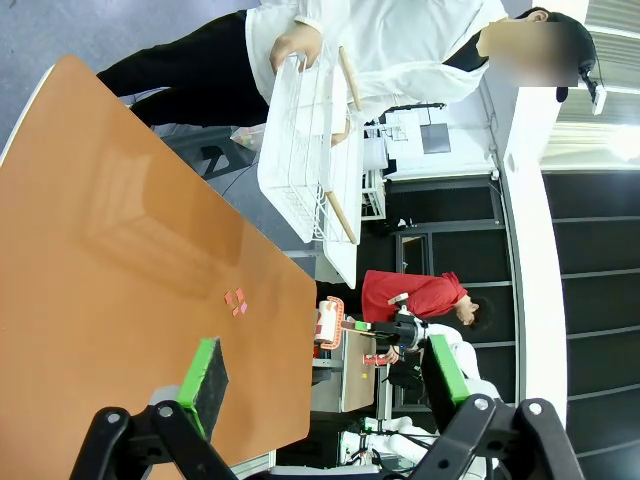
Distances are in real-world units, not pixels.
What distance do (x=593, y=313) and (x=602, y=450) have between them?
1639mm

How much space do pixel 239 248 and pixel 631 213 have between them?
481.9 cm

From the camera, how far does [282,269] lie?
1059 millimetres

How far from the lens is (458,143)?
4249 mm

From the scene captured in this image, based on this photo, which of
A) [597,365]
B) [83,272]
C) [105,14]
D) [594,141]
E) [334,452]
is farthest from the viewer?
[594,141]

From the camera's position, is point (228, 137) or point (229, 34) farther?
point (228, 137)

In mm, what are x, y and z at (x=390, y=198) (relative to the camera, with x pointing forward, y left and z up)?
(4564, -906, 601)

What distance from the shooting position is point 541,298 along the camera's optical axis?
3.454m

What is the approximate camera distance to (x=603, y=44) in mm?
2204

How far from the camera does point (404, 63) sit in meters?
0.794

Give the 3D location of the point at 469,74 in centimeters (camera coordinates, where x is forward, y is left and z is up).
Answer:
(79.6, -38.0, 43.3)

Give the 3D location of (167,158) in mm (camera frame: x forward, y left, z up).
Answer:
(588, 268, 153)

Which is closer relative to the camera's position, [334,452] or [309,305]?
[309,305]

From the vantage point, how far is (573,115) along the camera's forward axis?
325.7 centimetres

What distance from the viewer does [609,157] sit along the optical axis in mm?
3539

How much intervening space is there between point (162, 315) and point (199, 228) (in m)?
0.196

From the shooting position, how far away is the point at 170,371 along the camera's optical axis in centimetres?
56.1

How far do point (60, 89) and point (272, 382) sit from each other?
852mm

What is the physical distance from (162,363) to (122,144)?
0.358 metres

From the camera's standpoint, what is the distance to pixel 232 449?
71.3 cm

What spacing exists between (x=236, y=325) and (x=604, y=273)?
14.087 feet

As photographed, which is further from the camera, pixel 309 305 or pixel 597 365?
pixel 597 365

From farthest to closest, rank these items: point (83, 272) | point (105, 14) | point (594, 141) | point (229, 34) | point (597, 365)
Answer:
1. point (594, 141)
2. point (597, 365)
3. point (105, 14)
4. point (229, 34)
5. point (83, 272)
